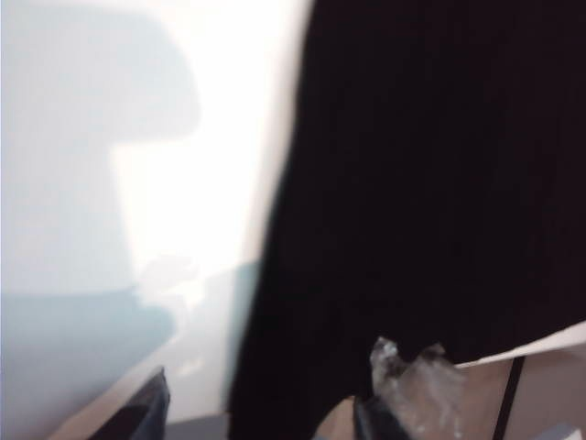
Question: The spot at pixel 41,402 — depth in centimetres? No need to be exact.
Answer: 11 cm

Question: Depth of the spot at pixel 102,389 minus depth of the spot at pixel 92,45 in centimetres? No need to be exact.
Answer: 2 cm

Question: So how far away from us is the spot at pixel 251,197 in this picture in centimetres? No need to be exact.
Answer: 14 cm

